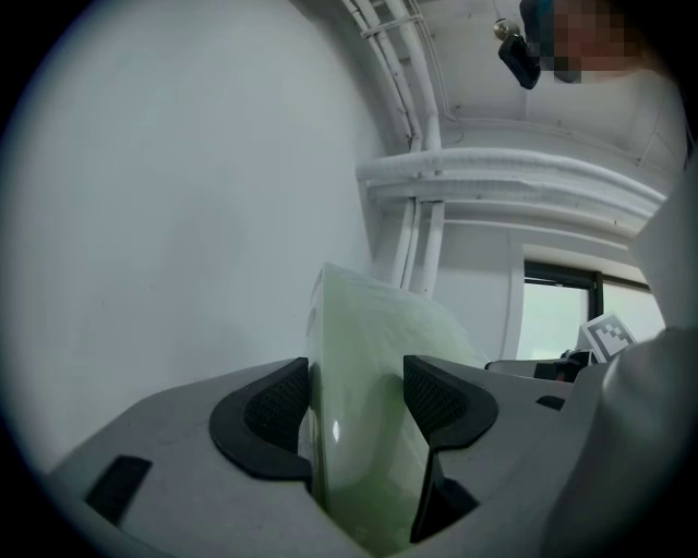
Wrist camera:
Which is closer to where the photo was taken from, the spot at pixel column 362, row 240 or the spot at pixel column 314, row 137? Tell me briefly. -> The spot at pixel column 314, row 137, it seems.
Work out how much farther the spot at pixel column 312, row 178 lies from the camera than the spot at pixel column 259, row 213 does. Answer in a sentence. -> I'd say 0.172 m.
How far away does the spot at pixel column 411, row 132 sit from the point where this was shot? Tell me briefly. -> Approximately 1.099 m.
